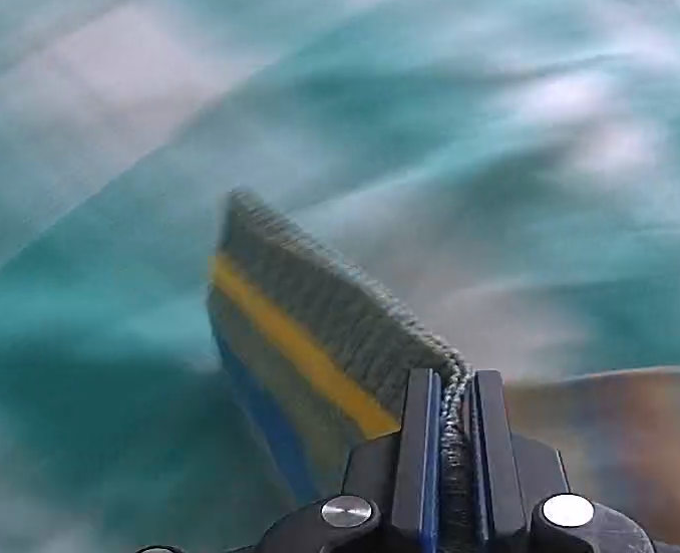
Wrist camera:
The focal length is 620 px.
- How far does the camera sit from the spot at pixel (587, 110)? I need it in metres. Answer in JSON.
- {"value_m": 0.31}
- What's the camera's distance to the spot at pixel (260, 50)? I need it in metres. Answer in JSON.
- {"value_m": 0.25}
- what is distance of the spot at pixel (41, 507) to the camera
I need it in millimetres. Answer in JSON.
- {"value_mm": 145}
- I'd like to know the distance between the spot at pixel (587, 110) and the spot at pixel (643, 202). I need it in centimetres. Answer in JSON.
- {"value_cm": 6}
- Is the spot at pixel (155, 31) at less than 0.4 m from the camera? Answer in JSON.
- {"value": true}
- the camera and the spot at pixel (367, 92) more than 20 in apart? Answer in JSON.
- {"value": false}
